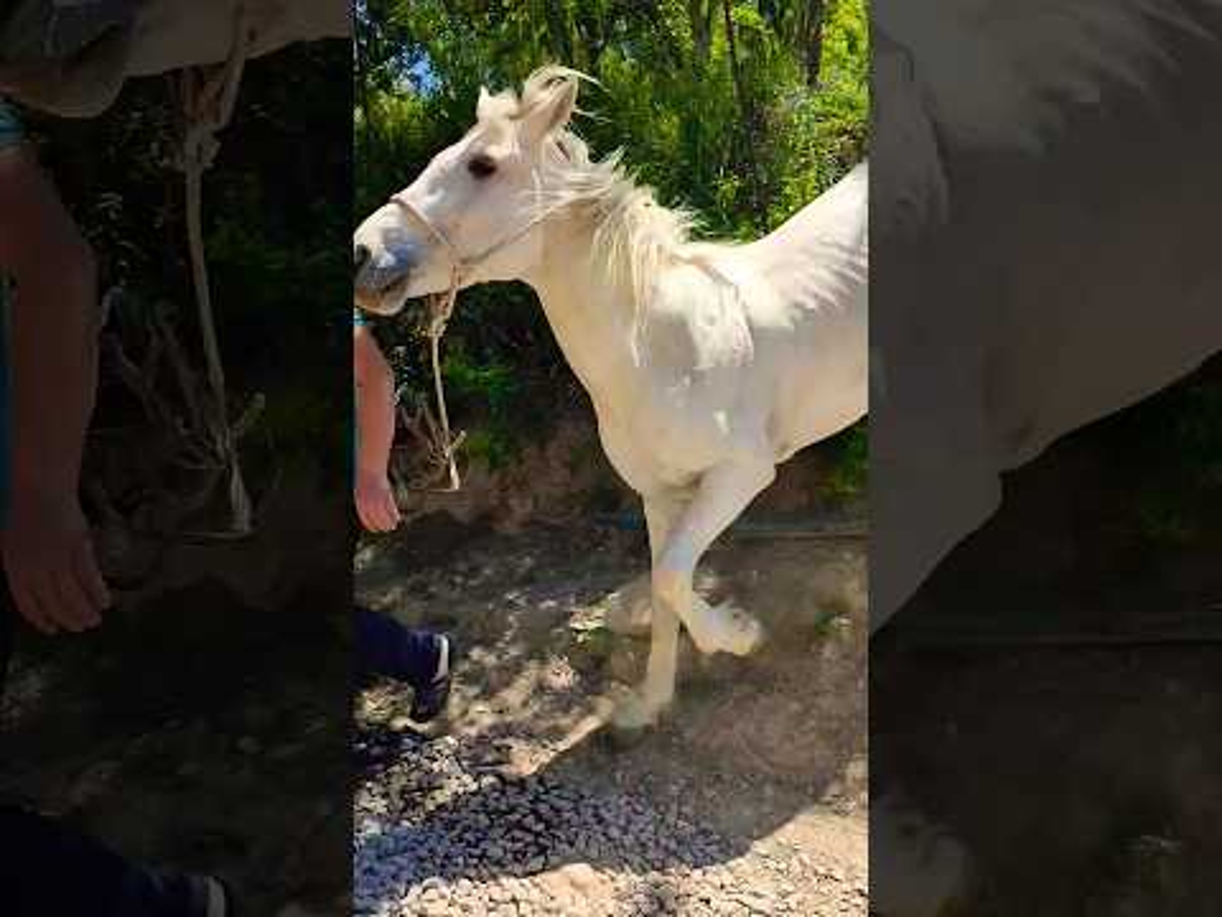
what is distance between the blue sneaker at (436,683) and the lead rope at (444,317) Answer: Around 4 feet
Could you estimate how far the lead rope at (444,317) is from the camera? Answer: Around 13 feet
